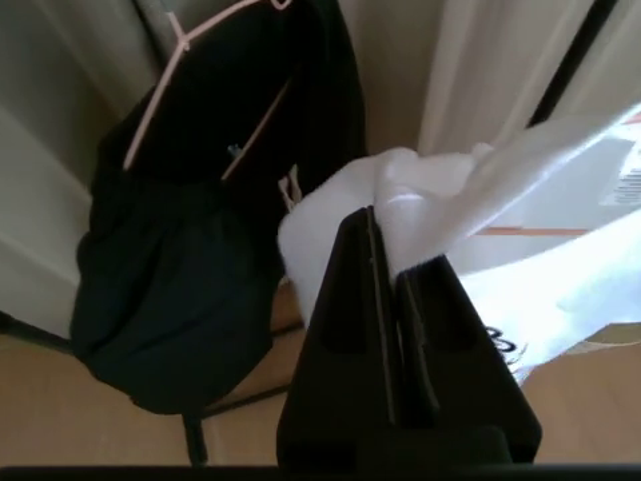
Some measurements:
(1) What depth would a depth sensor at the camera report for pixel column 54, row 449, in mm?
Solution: 1242 mm
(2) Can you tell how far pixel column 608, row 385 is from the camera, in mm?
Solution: 1183 mm
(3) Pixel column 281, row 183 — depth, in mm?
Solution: 427 mm
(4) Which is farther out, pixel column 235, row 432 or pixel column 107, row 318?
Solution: Pixel column 235, row 432
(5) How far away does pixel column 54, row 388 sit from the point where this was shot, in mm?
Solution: 1322 mm
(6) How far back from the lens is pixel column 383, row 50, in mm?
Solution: 688 mm
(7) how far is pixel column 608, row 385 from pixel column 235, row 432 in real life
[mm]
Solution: 1062 mm
